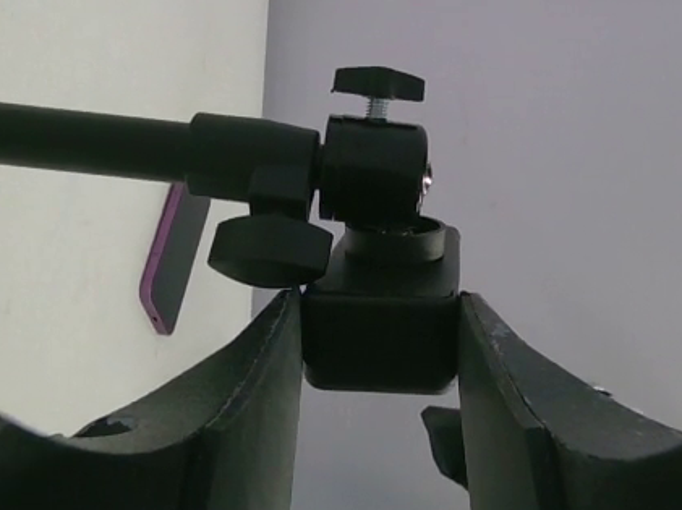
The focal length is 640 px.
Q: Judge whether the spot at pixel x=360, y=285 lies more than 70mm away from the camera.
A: Yes.
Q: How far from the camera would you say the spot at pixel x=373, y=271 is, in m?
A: Around 0.147m.
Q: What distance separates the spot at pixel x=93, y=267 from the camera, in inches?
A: Around 14.9in.
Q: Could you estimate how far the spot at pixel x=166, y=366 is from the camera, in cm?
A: Around 51.7cm.
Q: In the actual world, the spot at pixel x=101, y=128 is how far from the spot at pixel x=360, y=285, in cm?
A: Around 7.3cm.
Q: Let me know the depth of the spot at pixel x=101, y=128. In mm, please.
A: Around 155mm.
